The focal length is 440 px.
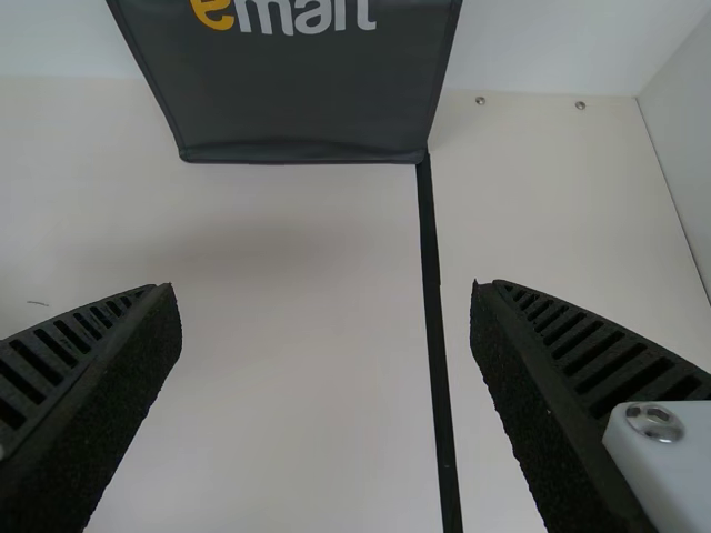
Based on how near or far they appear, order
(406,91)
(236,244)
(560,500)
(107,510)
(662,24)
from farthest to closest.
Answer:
(662,24) > (236,244) > (406,91) > (107,510) > (560,500)

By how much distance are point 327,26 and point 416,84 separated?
11.2 centimetres

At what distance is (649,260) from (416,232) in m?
0.27

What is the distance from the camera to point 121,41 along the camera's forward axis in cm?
53.1

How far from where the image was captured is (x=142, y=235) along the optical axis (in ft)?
1.58

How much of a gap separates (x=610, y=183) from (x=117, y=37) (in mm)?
636

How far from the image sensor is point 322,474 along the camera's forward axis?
387mm

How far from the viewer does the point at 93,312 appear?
9.6cm

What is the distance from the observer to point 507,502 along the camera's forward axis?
15.19 inches

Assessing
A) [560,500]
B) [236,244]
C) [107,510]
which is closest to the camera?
[560,500]

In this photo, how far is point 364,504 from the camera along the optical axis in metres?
0.38

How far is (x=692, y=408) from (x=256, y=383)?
39.5cm

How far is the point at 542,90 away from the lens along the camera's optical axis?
60.4 centimetres

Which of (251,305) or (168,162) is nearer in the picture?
(251,305)

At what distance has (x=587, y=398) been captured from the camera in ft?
0.24

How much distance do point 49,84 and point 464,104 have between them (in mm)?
552

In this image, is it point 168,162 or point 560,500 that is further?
point 168,162

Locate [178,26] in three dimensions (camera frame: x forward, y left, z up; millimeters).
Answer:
(362, 149, 201)

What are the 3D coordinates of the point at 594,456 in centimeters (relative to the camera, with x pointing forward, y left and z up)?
(6.3, -3.5, -2.8)

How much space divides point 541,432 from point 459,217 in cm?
45.3

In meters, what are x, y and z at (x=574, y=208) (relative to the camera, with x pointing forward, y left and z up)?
(0.526, -0.265, 0.070)

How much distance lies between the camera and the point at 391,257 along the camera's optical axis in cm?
48.5

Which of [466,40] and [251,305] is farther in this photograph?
[466,40]
